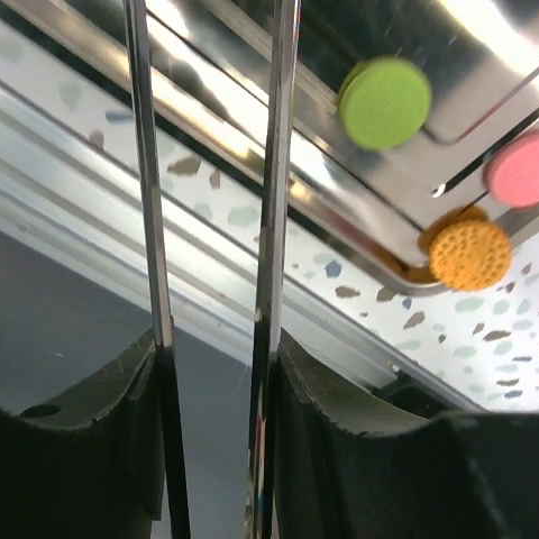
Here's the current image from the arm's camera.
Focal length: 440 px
Camera's-eye view: which sideways move, right or left, would risk hitting the pink cookie at pixel <533, 165>?
A) right
B) left
A
Suppose the photo is turned upside down. Does the pink cookie at pixel <533, 165> end up nearer the bottom than the orange round cookie at pixel <472, 253>?
A) yes
B) no
A
